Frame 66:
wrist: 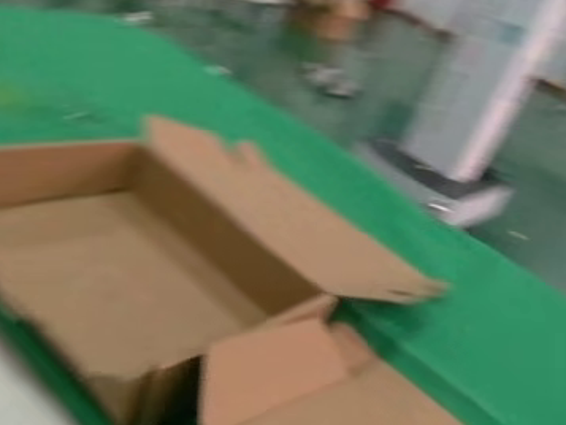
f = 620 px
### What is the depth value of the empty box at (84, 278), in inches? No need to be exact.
18 inches

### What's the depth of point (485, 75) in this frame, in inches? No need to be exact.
95 inches

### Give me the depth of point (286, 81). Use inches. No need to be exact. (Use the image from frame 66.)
156 inches

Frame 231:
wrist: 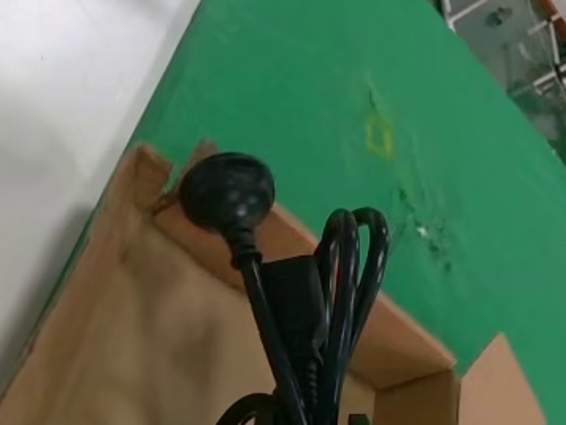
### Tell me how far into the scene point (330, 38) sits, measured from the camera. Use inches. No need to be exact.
19 inches

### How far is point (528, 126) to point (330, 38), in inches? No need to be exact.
15 inches

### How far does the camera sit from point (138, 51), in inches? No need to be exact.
13 inches

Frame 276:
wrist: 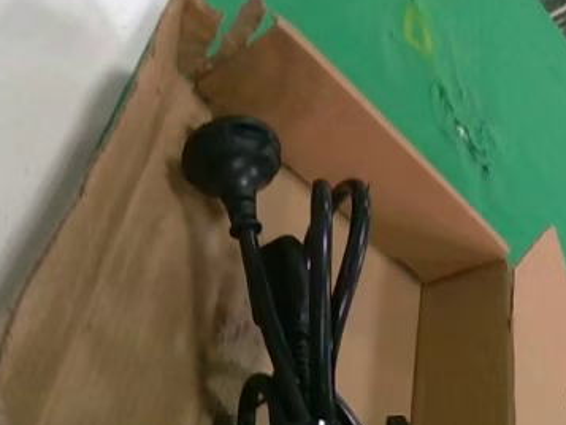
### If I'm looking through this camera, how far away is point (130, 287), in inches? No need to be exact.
8 inches

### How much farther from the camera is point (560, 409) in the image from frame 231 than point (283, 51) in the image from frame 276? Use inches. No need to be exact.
11 inches

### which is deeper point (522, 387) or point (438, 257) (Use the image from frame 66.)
Point (438, 257)

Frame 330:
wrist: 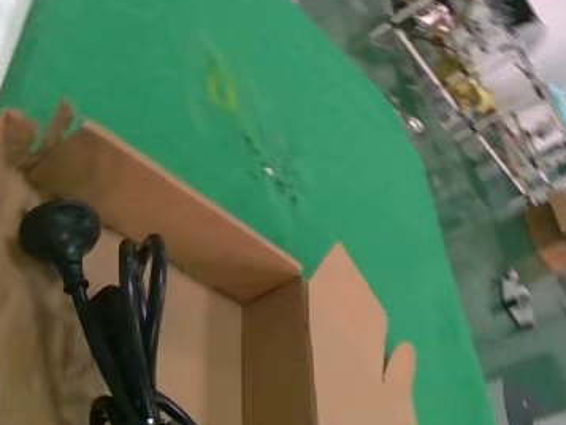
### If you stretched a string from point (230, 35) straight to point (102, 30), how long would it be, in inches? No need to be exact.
7 inches

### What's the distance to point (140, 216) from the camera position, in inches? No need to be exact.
14 inches

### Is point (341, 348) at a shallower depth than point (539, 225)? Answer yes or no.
Yes

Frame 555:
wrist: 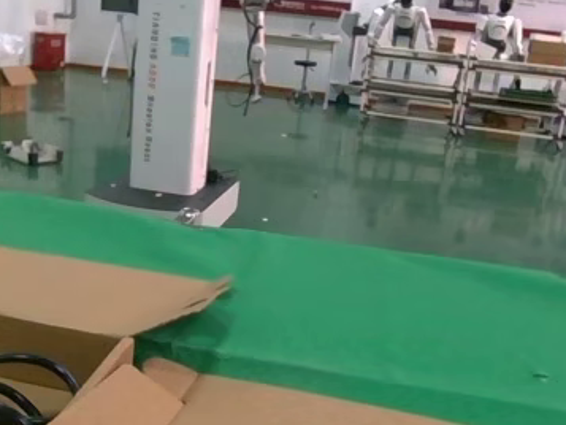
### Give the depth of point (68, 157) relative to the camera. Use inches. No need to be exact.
160 inches

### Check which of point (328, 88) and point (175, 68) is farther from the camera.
Point (328, 88)

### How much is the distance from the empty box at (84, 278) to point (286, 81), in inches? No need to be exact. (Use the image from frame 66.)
142 inches

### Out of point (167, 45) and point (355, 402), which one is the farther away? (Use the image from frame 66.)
Point (167, 45)

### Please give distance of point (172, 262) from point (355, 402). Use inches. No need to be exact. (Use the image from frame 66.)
8 inches

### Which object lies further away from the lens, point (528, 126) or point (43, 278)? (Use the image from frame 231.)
Point (528, 126)

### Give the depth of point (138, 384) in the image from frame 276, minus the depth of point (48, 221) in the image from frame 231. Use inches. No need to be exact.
-2 inches

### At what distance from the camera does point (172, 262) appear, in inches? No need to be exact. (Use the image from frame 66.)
21 inches

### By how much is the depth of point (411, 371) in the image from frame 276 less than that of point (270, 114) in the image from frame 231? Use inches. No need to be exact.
3 inches

